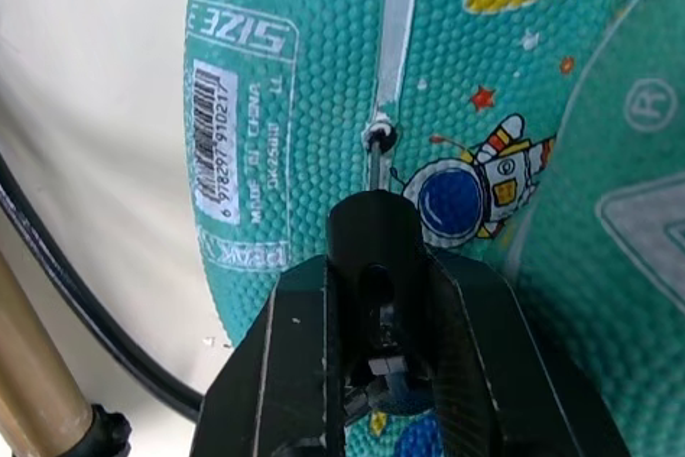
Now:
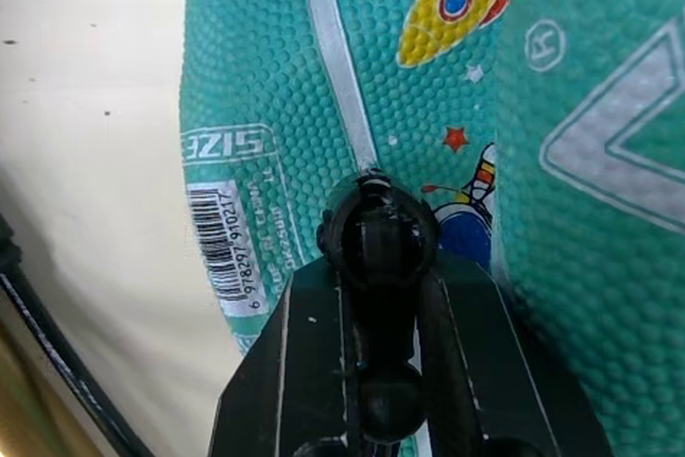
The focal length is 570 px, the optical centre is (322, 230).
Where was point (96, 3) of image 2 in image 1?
out of view
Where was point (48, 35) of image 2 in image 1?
out of view
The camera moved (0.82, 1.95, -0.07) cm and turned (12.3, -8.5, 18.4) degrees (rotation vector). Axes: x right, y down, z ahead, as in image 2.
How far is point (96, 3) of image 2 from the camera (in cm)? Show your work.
Same point in image 1: out of view, so can't triangulate
Depth by eye ≈ 17.1 cm
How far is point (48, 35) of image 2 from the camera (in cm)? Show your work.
Same point in image 1: out of view, so can't triangulate
Depth by eye ≈ 17.0 cm
